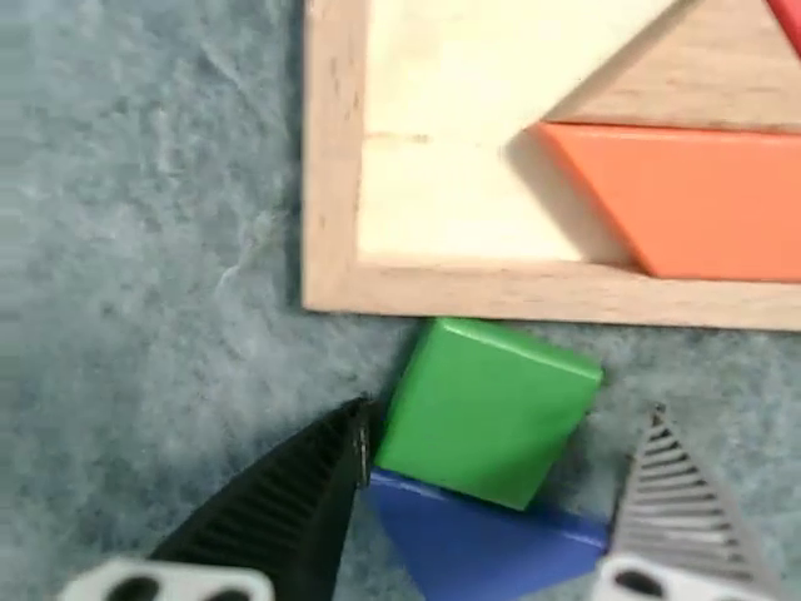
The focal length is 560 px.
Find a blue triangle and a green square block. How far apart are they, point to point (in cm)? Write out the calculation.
Blue triangle: pixel (468, 550), depth ≈ 12.5 cm
Green square block: pixel (491, 400), depth ≈ 11.1 cm
Gap in the image plane ≈ 3.6 cm
Depth gap = 12.5 - 11.1 = 1.4 cm
Distance = √(gap in the image plane² + depth gap²) = √(3.6² + 1.4²) = 3.9 cm
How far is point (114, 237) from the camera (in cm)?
10.7
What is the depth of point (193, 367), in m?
0.118
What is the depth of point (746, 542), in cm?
7.6
